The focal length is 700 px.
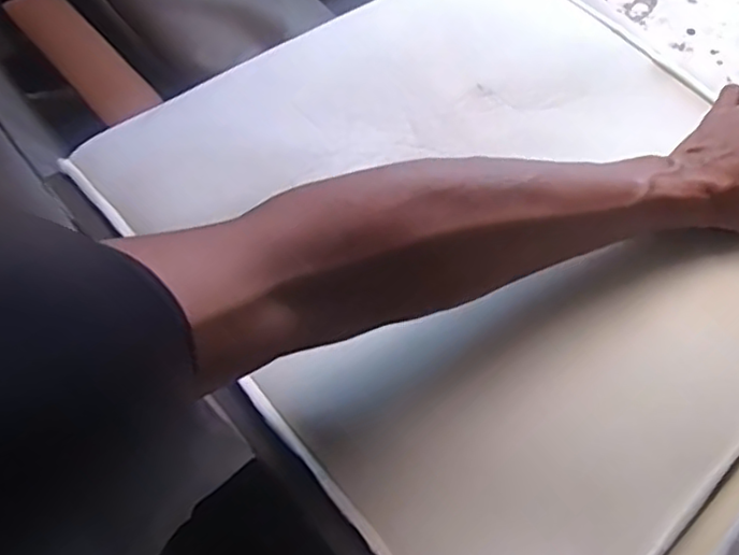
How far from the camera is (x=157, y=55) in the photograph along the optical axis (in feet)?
3.982

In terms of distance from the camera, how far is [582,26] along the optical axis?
0.512 meters

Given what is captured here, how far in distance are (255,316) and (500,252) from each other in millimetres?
133

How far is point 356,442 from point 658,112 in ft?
1.041

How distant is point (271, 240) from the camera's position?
12.35 inches

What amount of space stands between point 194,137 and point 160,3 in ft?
2.355

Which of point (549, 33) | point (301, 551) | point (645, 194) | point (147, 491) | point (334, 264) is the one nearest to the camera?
point (334, 264)

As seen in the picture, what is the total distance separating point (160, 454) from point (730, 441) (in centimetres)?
89.6

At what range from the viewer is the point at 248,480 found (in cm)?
66.8

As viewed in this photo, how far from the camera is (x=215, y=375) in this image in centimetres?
29.5

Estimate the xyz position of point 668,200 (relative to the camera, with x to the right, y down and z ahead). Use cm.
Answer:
(17.9, -4.6, 39.1)

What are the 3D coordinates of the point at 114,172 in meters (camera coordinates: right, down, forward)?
(-0.181, -0.080, 0.549)

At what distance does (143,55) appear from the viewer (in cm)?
121.9

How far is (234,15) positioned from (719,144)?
3.135ft

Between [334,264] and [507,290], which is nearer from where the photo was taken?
[334,264]

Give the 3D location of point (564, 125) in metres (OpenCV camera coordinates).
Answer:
(0.144, -0.112, 0.489)

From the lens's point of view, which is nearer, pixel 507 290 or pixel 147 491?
pixel 507 290

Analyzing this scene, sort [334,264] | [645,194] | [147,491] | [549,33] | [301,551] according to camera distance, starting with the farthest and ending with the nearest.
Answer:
[147,491], [301,551], [549,33], [645,194], [334,264]

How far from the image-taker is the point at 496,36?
0.515 m

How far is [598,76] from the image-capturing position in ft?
1.629

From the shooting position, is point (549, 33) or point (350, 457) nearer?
point (350, 457)

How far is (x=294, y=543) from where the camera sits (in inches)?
25.41

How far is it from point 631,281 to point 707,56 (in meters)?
0.245
